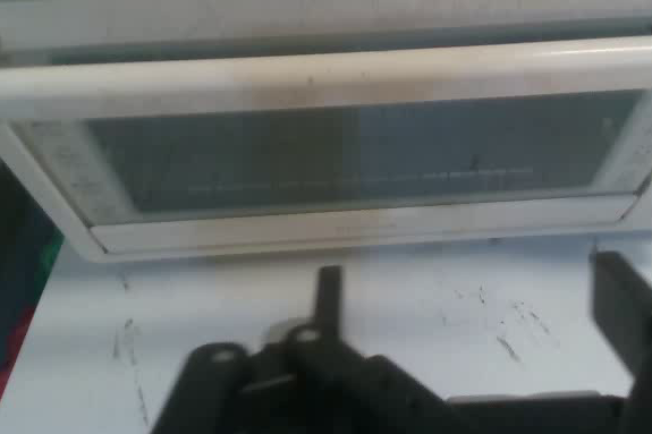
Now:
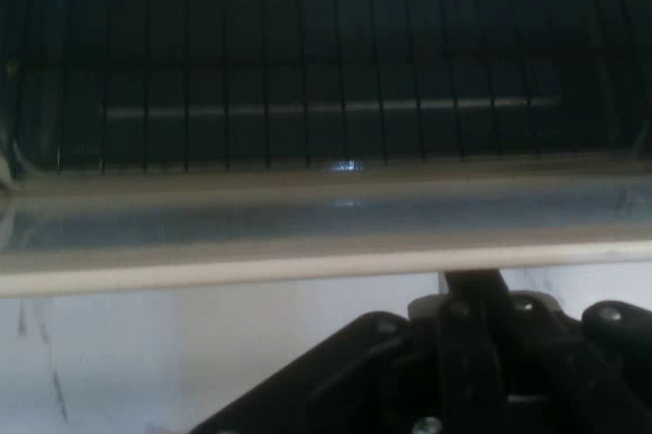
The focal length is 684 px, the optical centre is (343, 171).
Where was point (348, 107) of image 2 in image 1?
[367, 179]
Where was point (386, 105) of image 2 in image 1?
[397, 178]
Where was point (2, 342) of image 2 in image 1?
[101, 361]
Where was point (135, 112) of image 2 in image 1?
[205, 188]
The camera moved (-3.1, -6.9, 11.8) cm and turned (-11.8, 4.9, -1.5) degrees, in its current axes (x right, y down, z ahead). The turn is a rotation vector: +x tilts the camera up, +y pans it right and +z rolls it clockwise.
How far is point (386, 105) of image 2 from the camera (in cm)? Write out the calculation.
Same point in image 1: (397, 178)
Lens distortion: small
Corrected for the turn = (397, 178) rotated by (11.8, -4.9, 1.5) degrees = (340, 36)
Shift in y = 36 - 105 = -69 px
Pixels from centre = 36 - 171 = -135 px
Depth = (focal length · move down - pixels from centre · move ahead) / shift = (684 · (-6.9) - (-135) · 11.8) / (-69) = (-4719.6 - (-1593)) / (-69) = -3126.6 / (-69) = 45.3 cm
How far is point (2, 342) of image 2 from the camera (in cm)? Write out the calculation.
Same point in image 1: (101, 361)
Lens distortion: small
Corrected for the turn = (101, 361) rotated by (11.8, -4.9, 1.5) degrees = (39, 212)
Shift in y = 212 - 342 = -130 px
Pixels from centre = 212 - 171 = 41 px
Depth = (focal length · move down - pixels from centre · move ahead) / shift = (684 · (-6.9) - 41 · 11.8) / (-130) = (-4719.6 - 483.8) / (-130) = -5203.4 / (-130) = 40.0 cm
